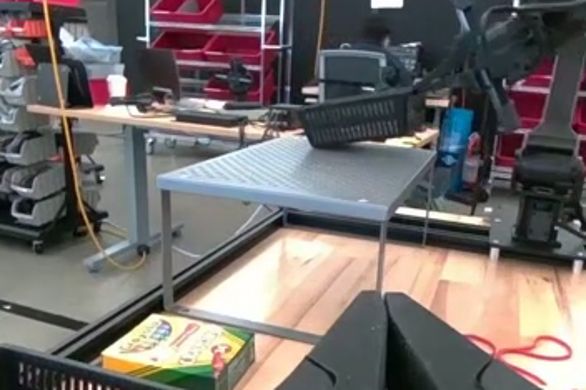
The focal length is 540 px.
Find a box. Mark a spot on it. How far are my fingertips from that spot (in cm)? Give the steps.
Where the fingertips would meet: pixel (385, 321), depth ≈ 11.0 cm
Box: pixel (185, 354), depth ≈ 41.1 cm
Forward = object depth - fingertip depth = 41.1 - 11.0 = 30.1 cm
Right of the fingertips ≈ -12.4 cm
Down from the fingertips ≈ 7.8 cm
Distance = √(forward² + right² + down²) = √(30.1² + (-12.4)² + 7.8²) = 33.5 cm
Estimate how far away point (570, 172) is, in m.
0.680
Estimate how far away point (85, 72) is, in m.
2.384
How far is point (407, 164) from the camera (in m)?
0.624
